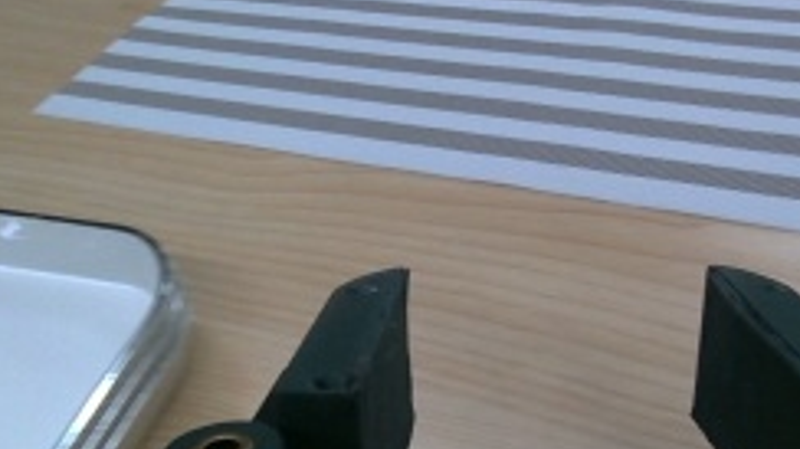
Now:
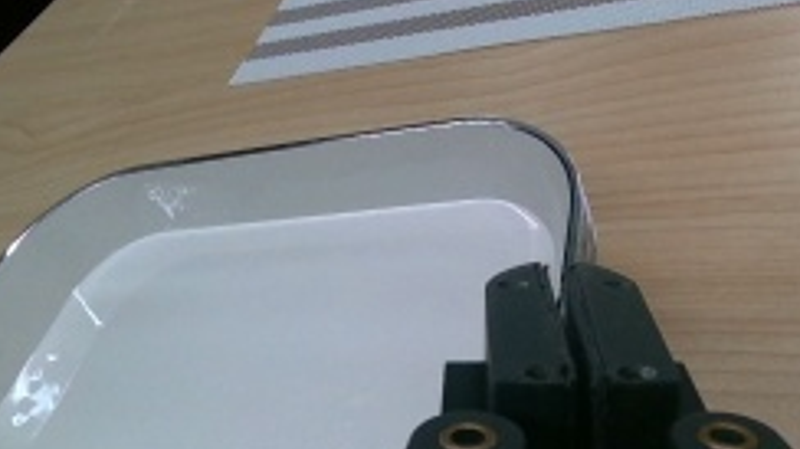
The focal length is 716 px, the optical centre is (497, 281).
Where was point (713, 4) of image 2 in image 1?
[408, 161]
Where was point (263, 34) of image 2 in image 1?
[83, 71]
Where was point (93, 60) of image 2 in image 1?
out of view
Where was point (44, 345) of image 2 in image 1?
out of view
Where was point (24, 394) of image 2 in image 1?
out of view
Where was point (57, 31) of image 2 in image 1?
out of view
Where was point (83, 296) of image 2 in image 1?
out of view
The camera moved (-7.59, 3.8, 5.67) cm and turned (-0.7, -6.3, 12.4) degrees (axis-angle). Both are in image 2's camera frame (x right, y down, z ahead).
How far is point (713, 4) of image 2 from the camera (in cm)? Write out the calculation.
Same point in image 1: (408, 161)
Lens distortion: small
Corrected for the turn = (408, 161) rotated by (0.7, 6.3, -12.4) degrees = (462, 167)
Shift in x = 462 − 713 = -251 px
Pixels from centre = 462 − 497 = -35 px
Depth = (focal length × move right − pixels from centre × move ahead) / shift = (716 × (-7.59) − (-35) × 5.67) / (-251) = (-5434.44 − (-198.45)) / (-251) = -5235.99 / (-251) = 20.9 cm
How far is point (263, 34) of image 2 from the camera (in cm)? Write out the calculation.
Same point in image 1: (83, 71)
Lens distortion: small
Corrected for the turn = (83, 71) rotated by (0.7, 6.3, -12.4) degrees = (147, 154)
Shift in y = 154 − 34 = 120 px
Pixels from centre = 154 − 281 = -127 px
Depth = (focal length × move down − pixels from centre × move ahead) / shift = (716 × 3.8 − (-127) × 5.67) / 120 = (2720.8 − (-720.09)) / 120 = 3440.89 / 120 = 28.7 cm
